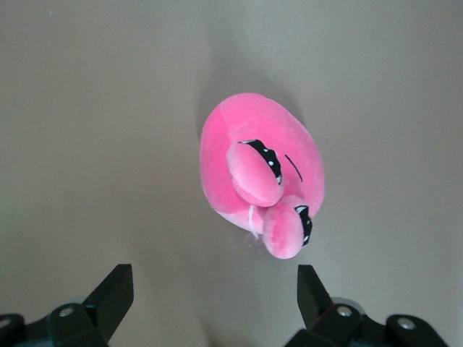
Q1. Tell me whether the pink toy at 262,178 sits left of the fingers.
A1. No.

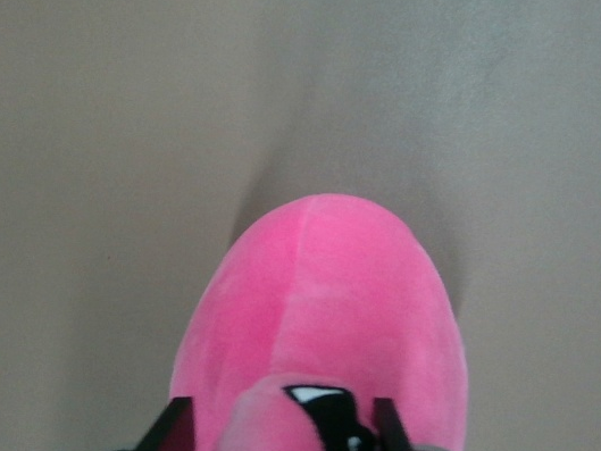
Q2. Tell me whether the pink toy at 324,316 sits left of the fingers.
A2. No.

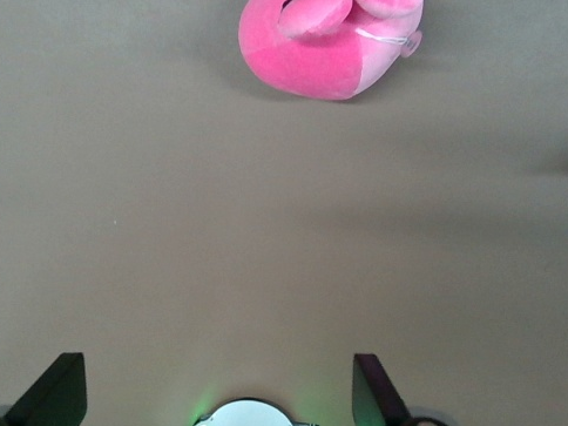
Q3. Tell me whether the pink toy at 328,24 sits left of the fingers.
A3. No.

